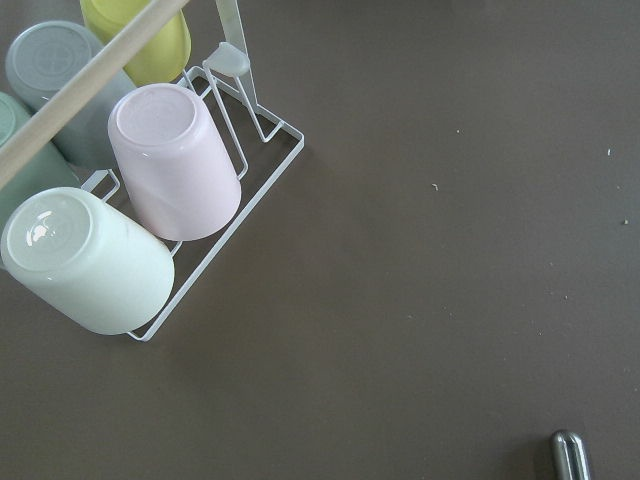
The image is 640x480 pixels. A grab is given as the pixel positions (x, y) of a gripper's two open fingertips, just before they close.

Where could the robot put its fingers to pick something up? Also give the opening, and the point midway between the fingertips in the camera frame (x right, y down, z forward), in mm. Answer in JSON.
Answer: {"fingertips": [[214, 127], [238, 44]], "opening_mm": 65, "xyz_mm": [-62, -104, 307]}

